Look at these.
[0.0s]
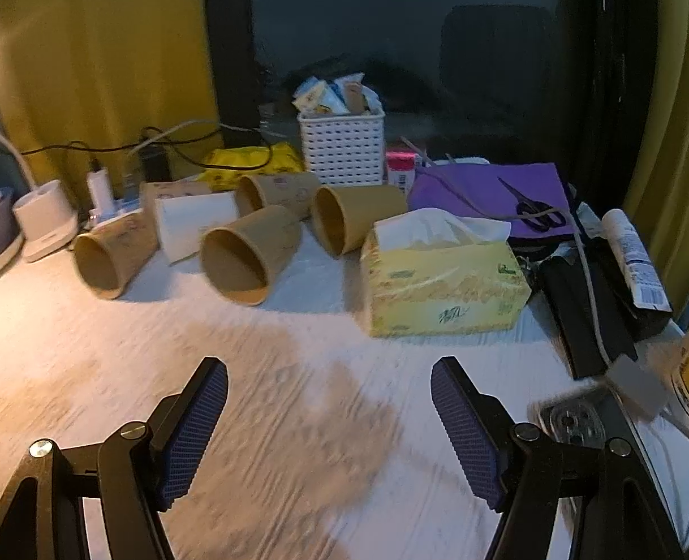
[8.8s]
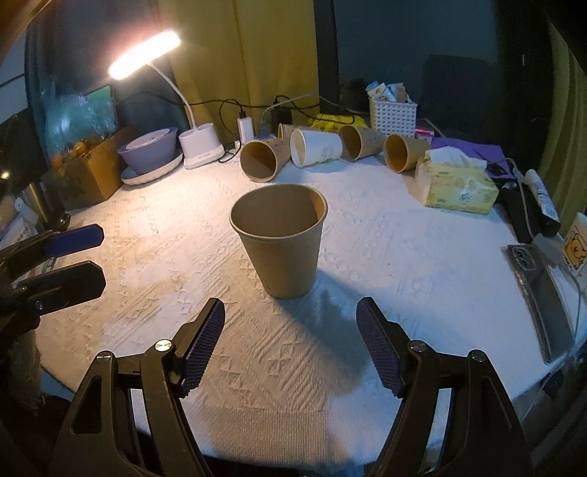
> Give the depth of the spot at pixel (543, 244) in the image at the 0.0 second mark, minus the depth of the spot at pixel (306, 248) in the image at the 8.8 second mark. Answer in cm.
15.8cm.
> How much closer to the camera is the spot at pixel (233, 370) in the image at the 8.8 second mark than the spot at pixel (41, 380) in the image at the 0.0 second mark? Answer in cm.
5.7cm.
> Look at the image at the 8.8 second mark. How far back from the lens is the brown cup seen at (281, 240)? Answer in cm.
14.0cm.
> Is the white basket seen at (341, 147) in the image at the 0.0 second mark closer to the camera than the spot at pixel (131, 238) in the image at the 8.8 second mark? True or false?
False.
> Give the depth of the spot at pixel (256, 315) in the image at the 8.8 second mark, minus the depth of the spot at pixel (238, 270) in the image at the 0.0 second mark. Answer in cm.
-12.2cm.
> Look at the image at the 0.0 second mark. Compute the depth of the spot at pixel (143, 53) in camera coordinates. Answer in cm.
31.1cm.
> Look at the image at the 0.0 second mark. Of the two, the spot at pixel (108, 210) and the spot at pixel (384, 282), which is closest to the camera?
The spot at pixel (384, 282).
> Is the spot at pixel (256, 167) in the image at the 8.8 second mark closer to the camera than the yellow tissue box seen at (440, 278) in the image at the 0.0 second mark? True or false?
False.
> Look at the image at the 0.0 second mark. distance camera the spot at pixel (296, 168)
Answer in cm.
41.8cm.
